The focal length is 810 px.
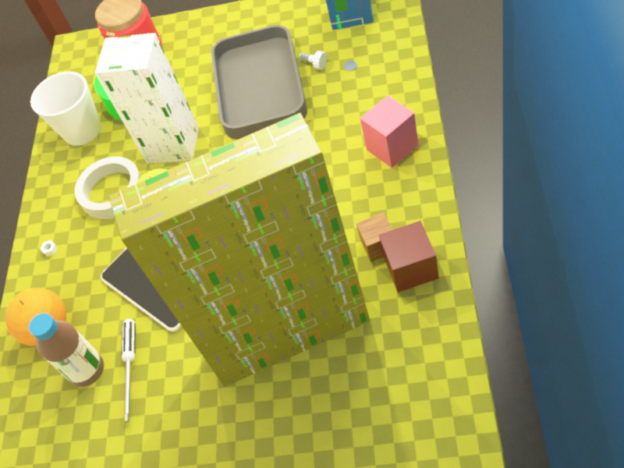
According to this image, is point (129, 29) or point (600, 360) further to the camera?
point (129, 29)

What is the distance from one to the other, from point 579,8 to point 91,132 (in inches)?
30.29

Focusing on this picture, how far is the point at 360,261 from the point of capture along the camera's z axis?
1078mm

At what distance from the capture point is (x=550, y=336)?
1.496 meters

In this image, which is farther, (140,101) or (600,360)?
(140,101)

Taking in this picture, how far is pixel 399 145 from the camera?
44.73 inches

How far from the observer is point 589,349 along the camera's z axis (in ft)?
3.699

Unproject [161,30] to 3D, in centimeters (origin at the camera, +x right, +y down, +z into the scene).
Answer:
(-26.6, -36.1, 142.8)

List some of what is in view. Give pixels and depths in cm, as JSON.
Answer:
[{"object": "block", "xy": [389, 131], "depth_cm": 110.3}, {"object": "bolt", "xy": [316, 59], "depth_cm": 127.5}, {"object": "bottle", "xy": [66, 350], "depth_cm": 98.2}]

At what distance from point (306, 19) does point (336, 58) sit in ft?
0.372

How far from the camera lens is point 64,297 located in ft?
3.742

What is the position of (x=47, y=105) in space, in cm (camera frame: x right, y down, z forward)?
(-42.3, -20.5, 128.9)

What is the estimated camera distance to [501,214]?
7.206ft

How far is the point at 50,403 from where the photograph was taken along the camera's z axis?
3.442ft

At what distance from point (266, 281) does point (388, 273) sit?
0.239m

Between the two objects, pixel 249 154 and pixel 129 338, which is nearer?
pixel 249 154

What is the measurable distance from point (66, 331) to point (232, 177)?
364 millimetres

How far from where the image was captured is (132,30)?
1.320m
